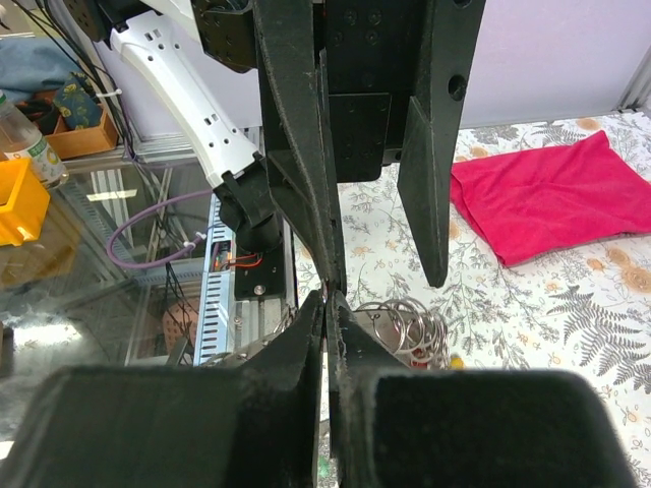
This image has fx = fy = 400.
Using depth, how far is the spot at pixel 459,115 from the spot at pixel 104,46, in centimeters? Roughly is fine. 69 cm.
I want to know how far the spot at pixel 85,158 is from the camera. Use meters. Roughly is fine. 0.74 m.
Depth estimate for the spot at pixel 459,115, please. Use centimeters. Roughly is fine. 16 cm.
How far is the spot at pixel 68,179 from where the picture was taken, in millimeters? 716 mm.
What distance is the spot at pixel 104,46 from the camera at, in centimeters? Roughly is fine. 63 cm.
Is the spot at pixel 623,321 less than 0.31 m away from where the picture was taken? No.
